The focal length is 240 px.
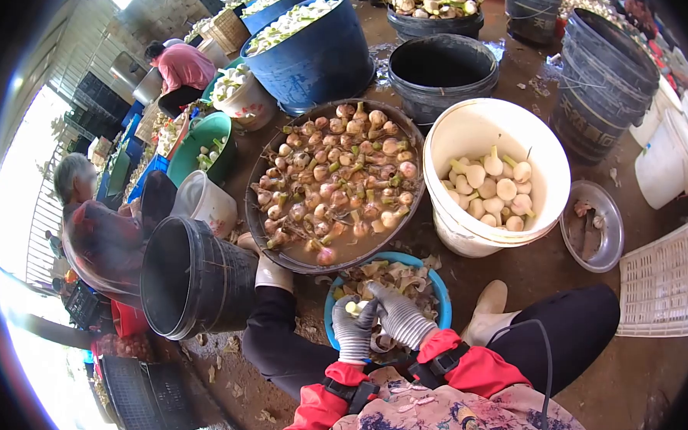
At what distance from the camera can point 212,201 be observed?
905 mm

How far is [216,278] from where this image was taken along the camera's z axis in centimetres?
55.7

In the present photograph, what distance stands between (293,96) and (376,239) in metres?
0.774

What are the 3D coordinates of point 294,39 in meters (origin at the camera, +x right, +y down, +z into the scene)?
(-0.192, -0.637, 0.689)

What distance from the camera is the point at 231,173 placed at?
122.6cm

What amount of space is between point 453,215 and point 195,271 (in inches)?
23.11

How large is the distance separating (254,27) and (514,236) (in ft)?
5.976

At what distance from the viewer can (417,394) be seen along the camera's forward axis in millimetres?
297

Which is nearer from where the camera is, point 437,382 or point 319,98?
point 437,382

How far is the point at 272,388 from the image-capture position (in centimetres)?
72.2

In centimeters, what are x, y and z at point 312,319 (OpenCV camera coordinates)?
(-11.3, 36.5, 77.6)

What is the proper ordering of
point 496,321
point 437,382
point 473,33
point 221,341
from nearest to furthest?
point 437,382
point 496,321
point 473,33
point 221,341

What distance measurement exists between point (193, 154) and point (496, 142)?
1.656m

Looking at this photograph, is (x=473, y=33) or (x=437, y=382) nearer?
(x=437, y=382)

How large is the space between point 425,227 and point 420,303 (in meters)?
0.247

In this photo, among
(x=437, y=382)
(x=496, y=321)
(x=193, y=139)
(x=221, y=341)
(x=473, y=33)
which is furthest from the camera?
(x=193, y=139)

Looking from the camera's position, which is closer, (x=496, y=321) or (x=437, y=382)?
(x=437, y=382)

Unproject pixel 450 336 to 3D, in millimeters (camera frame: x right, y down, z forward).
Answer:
(170, 198, 322)

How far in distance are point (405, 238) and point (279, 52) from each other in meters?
0.830

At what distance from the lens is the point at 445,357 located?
315 mm

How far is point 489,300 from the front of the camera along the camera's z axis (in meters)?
0.545

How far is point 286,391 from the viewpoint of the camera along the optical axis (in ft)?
1.509

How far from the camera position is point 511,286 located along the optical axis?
0.581m
